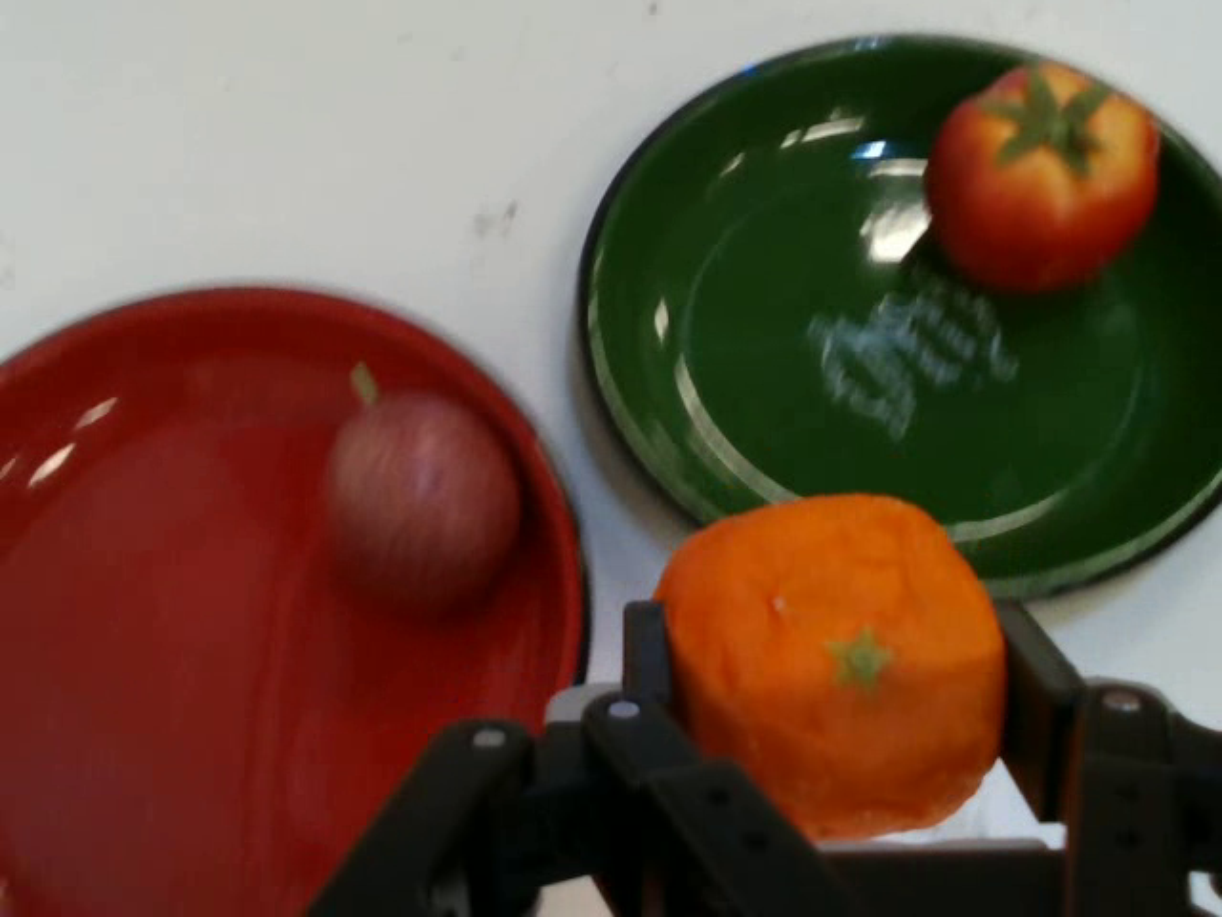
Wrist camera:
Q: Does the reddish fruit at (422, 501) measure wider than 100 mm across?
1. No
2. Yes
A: 1
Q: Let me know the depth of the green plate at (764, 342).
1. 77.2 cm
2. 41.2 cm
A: 2
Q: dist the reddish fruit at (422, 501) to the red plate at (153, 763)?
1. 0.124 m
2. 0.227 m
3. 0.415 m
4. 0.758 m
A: 1
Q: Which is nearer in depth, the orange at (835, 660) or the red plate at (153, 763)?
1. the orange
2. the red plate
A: 1
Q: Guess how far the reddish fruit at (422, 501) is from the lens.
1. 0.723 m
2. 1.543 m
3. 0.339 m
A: 3
